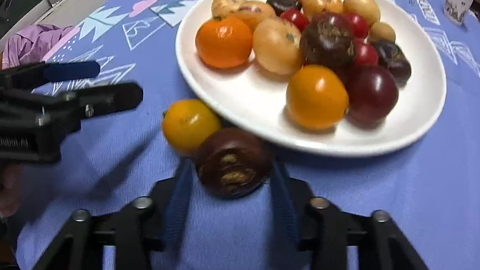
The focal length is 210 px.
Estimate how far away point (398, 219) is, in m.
0.09
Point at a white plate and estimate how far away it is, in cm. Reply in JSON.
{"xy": [249, 99], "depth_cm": 15.7}
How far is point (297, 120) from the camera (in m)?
0.12
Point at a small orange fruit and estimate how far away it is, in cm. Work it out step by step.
Position in the image: (222, 41)
Endpoints: (195, 42), (251, 42)
Size in pixels = 251 − 195 = 56 px
True size ≈ 4.4 cm
Distance from the camera = focal length × true size ÷ size in pixels = 210 × 4.4 ÷ 56 = 16.5 cm
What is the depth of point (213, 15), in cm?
20.5
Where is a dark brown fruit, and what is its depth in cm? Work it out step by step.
Position in the image: (232, 162)
Endpoints: (202, 184), (260, 141)
Size in pixels = √((260 − 202)² + (184 − 141)²) = 72 px
True size ≈ 3.9 cm
Distance from the camera = focal length × true size ÷ size in pixels = 210 × 3.9 ÷ 72 = 11.4 cm
